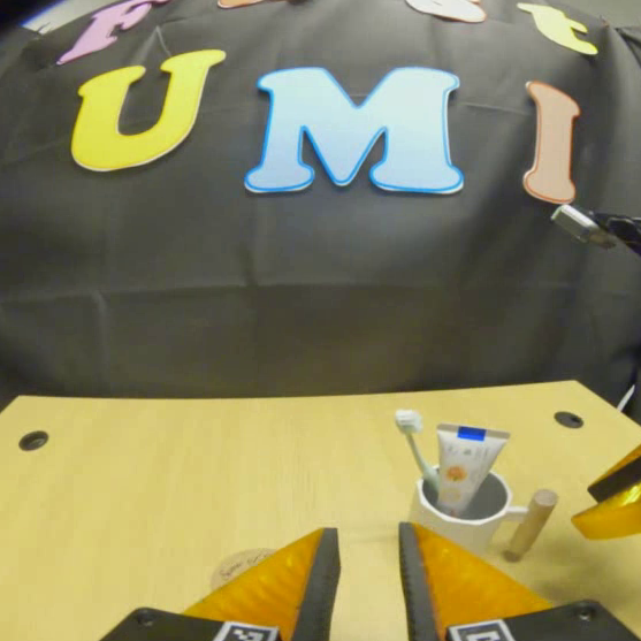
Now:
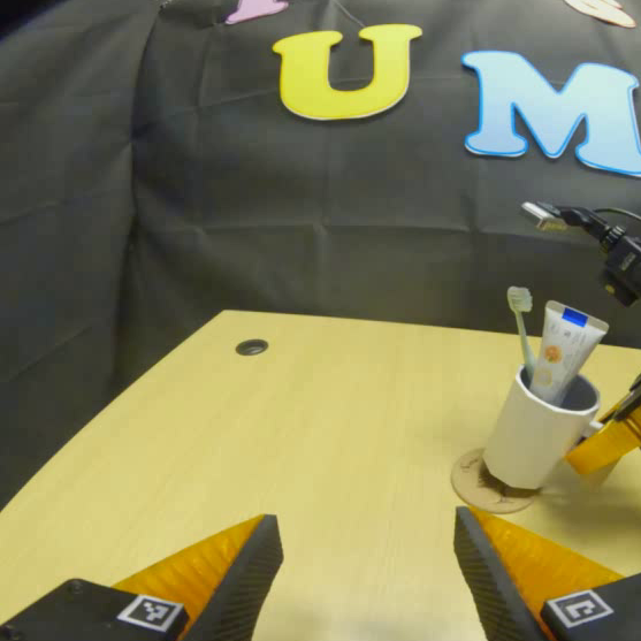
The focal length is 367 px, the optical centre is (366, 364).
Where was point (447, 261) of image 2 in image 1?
[227, 320]
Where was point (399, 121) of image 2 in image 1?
[182, 163]
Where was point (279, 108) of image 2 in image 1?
[68, 161]
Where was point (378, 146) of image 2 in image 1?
[157, 196]
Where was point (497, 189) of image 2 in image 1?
[277, 231]
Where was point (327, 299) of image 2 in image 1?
[113, 375]
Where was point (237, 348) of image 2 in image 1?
[21, 442]
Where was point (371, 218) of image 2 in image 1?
[144, 279]
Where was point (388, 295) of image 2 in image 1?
[171, 364]
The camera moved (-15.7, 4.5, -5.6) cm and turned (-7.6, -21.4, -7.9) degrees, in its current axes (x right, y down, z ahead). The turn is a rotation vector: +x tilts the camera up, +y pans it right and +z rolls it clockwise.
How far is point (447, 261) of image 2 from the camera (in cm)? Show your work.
Same point in image 1: (227, 320)
Lens distortion: too large to triangulate
Depth: about 73.3 cm
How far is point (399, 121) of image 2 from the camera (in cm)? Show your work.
Same point in image 1: (182, 163)
Lens distortion: too large to triangulate
Depth: about 61.6 cm
